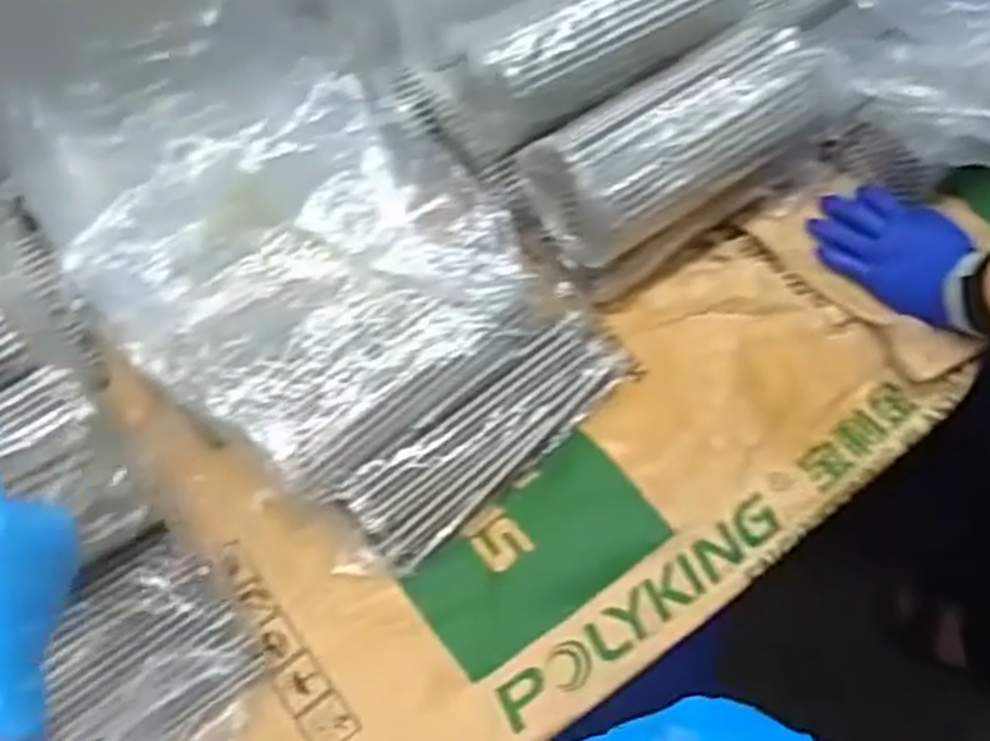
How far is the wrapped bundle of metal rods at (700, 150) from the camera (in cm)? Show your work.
Edge pixels: (538, 228), (830, 62)
True size ~ 27.6 cm
Size in the image = sqrt((830 - 538)**2 + (228 - 62)**2) = 336 px
Focal length ~ 960 px
Distance = focal length * true size / size in the image = 960 * 27.6 / 336 = 78.9 cm
